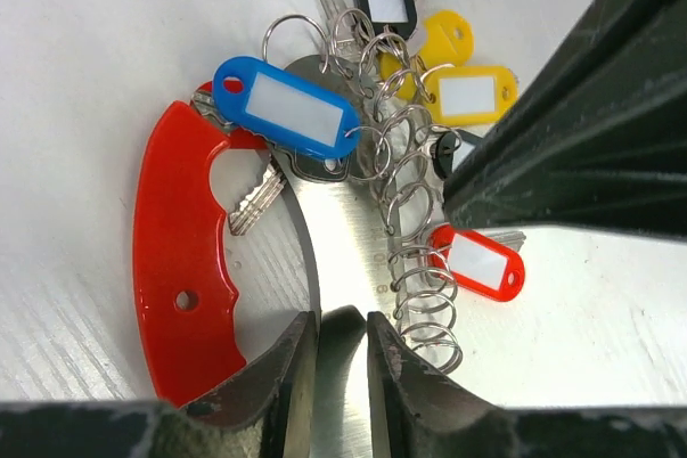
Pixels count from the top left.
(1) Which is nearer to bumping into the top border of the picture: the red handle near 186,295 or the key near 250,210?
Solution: the key
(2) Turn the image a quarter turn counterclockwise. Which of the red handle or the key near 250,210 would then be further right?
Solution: the red handle
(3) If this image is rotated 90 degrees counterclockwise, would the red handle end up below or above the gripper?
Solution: below
